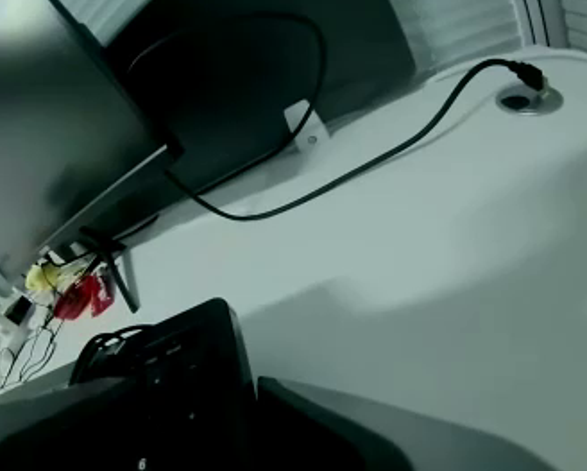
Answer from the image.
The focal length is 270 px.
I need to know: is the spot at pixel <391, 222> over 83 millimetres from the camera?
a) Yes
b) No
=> a)
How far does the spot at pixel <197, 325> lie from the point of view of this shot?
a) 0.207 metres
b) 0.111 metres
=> b)
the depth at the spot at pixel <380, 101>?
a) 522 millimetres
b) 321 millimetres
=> b)
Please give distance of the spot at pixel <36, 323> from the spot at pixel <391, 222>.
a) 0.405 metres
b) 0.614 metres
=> b)
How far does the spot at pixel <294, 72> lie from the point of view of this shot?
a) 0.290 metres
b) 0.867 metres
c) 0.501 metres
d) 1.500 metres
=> a)
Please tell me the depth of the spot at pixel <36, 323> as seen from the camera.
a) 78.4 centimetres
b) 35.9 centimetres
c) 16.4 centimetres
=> b)
